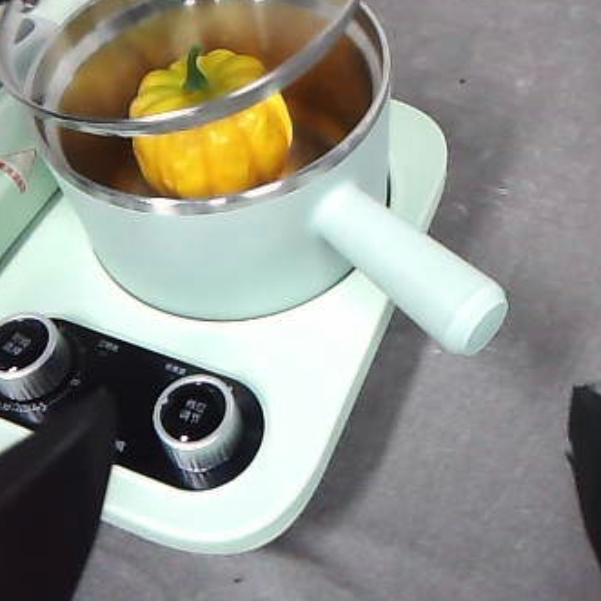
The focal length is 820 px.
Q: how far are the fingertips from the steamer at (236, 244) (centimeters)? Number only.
21.2

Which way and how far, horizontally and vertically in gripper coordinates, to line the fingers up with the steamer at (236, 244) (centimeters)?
left: 4.2, down: 5.6

